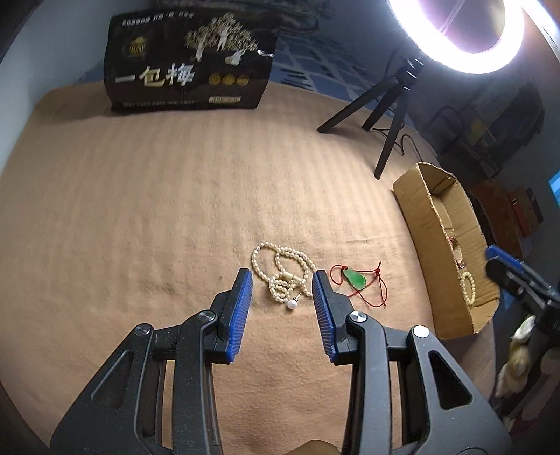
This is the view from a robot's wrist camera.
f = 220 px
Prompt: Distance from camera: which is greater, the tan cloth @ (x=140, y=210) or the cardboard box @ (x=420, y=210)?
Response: the cardboard box

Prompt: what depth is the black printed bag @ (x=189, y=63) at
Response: 208 millimeters

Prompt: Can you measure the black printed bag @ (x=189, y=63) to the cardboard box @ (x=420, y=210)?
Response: 371 millimeters

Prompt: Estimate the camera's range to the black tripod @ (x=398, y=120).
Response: 267 millimeters

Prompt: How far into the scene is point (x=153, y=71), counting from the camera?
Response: 194 millimeters

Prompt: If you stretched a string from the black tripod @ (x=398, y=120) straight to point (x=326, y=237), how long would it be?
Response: 217 millimeters

